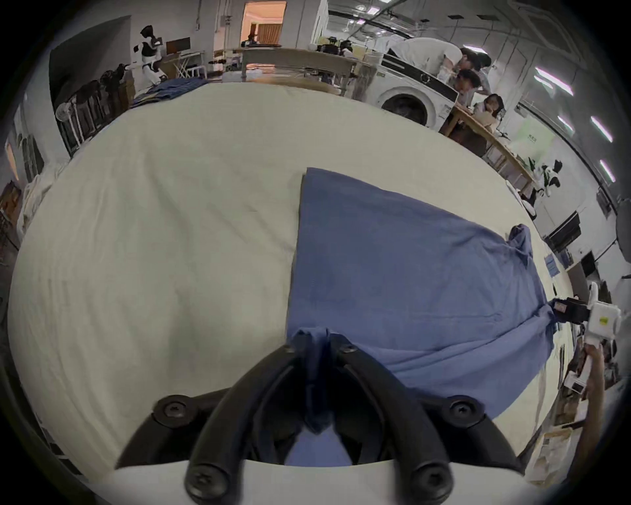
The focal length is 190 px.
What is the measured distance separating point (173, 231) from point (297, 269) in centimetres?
12.8

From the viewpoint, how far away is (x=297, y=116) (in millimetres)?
326

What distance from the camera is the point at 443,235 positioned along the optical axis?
21.1cm

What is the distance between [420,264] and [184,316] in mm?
226

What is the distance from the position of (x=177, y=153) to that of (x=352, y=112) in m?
0.46

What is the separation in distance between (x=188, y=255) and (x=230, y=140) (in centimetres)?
20.0

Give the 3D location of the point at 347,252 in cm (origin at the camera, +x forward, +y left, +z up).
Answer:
(17.1, -3.0, 0.0)

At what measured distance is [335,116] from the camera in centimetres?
37.0

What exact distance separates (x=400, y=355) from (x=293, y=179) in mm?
212

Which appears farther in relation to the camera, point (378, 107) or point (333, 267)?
point (378, 107)

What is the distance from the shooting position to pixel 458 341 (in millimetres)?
134

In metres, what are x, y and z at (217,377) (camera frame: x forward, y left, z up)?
(0.102, 0.070, -0.089)

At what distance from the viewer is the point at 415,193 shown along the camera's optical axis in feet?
0.85

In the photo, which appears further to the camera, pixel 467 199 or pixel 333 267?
pixel 467 199

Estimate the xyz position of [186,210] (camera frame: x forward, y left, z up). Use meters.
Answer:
(0.161, 0.134, 0.044)

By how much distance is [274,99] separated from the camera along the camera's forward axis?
38.0 centimetres

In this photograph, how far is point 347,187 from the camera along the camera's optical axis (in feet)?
0.70

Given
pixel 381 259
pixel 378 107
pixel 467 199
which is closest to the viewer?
pixel 381 259

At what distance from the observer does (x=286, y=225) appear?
17.6 centimetres

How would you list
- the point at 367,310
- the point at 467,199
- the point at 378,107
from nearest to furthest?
the point at 367,310
the point at 467,199
the point at 378,107

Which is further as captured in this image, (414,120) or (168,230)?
(414,120)

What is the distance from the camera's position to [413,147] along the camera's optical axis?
1.241 ft

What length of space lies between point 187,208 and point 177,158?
0.379 ft
